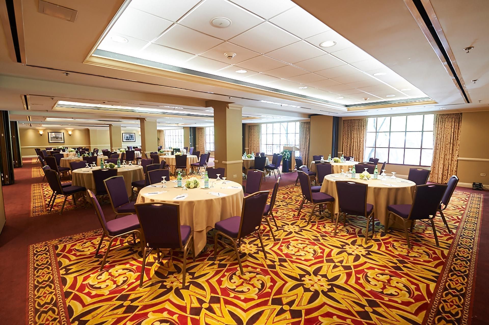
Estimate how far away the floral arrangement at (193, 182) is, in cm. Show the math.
Opposite edges: (184, 184), (199, 184)
Actual span ≈ 23.8 cm
Span in the image = 199 - 184 = 15 px
Focal length ≈ 230 px
Distance from the camera = focal length × actual span / span in the image = 230 × 23.8 / 15 = 364.9 cm
